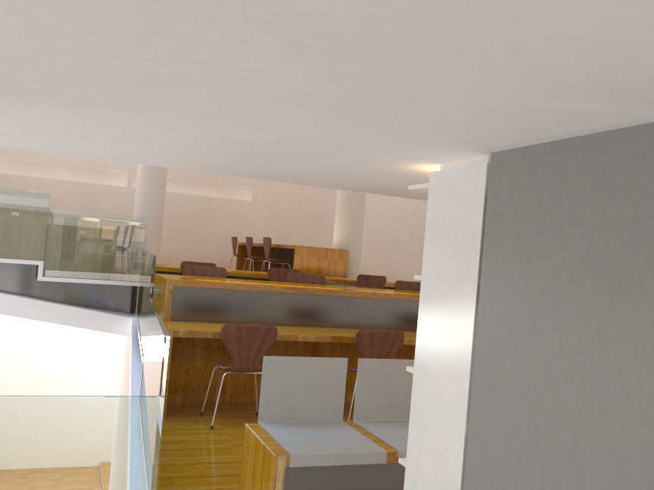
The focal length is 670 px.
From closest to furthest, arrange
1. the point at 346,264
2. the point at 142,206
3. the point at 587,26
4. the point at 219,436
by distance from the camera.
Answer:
the point at 587,26 → the point at 219,436 → the point at 346,264 → the point at 142,206

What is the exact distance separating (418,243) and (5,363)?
22.8 feet

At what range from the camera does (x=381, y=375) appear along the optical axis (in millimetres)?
3575

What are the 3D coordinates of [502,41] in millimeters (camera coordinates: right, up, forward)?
(272, 314, 1031)

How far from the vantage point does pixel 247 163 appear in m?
2.79

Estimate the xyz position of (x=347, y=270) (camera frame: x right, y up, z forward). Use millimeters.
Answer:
(275, -341, 9020)

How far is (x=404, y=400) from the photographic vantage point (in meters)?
3.63

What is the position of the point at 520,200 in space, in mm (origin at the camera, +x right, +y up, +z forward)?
(540, 126, 1867)

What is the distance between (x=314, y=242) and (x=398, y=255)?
1935 mm

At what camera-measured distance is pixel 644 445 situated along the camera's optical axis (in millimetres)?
1406

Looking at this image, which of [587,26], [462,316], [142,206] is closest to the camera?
[587,26]

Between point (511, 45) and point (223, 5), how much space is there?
45 centimetres

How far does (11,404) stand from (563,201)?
2372 millimetres

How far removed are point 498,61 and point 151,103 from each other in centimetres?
96

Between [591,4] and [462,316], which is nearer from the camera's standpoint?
[591,4]

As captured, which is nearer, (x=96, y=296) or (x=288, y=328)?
(x=288, y=328)

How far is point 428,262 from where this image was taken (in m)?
2.31

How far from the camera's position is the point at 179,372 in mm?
5052

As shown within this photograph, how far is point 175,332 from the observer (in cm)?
455

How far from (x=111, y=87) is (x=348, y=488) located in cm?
259

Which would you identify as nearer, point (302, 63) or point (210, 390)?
point (302, 63)

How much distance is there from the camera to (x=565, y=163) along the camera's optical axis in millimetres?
1707

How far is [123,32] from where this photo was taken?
1150mm
